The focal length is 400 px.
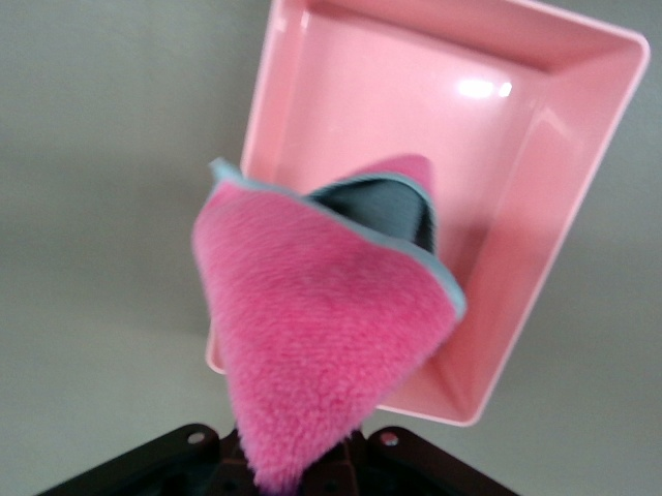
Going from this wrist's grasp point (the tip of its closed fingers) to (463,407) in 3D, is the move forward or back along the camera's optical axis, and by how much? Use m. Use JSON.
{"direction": "forward", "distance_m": 0.195}

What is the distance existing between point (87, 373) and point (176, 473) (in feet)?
1.413

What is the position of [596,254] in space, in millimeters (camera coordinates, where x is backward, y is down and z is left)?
(-401, 5, -265)

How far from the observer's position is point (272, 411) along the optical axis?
0.322 feet

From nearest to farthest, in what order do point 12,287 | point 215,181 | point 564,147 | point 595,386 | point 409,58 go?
1. point 564,147
2. point 409,58
3. point 215,181
4. point 12,287
5. point 595,386

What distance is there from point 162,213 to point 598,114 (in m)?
0.378

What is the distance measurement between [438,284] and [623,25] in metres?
0.359

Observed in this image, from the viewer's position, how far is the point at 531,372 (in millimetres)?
445

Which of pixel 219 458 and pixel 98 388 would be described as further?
pixel 98 388

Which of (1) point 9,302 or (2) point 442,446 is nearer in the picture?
(1) point 9,302

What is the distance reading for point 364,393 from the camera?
0.343 ft

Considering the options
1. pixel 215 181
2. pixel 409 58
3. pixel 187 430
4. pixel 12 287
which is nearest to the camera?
pixel 187 430

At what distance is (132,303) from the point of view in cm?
42.0

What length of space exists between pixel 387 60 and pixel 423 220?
234 mm

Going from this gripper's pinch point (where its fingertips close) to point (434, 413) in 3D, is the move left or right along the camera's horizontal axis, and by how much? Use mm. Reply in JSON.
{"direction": "right", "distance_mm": 100}

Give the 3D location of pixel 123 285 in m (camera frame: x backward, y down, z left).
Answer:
(-0.414, 0.038, 0.218)

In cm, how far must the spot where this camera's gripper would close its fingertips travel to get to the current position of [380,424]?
34.1

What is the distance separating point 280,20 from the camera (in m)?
0.255

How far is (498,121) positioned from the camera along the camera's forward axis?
361 millimetres

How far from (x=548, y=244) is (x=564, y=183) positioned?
4.8 centimetres

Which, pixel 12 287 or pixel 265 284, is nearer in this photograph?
pixel 265 284

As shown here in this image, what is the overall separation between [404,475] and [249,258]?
74 mm

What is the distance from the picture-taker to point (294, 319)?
11.1 cm

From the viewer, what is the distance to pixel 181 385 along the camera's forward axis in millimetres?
452

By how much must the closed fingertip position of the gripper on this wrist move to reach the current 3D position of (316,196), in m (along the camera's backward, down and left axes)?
(-0.001, -0.082, -0.004)

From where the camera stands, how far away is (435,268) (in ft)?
0.428

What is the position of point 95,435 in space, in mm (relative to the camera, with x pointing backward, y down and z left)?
(-475, 223, 285)
